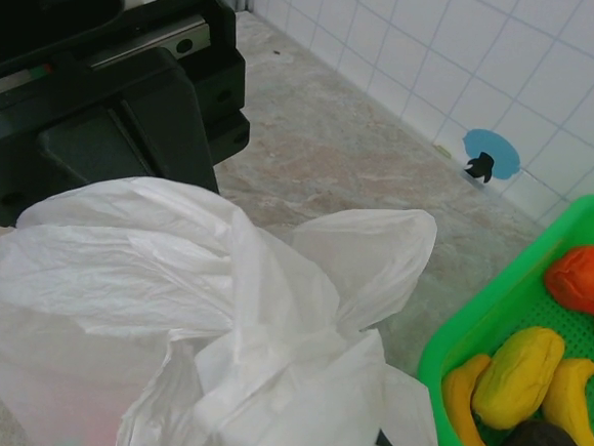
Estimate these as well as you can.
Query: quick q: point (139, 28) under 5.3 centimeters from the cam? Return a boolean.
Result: False
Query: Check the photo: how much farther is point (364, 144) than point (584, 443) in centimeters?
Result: 26.7
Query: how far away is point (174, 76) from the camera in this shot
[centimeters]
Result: 11.3
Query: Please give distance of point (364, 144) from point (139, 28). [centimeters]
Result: 47.5
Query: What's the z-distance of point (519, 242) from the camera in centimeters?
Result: 49.8
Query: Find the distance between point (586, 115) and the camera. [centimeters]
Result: 45.2
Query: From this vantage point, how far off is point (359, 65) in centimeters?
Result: 67.5
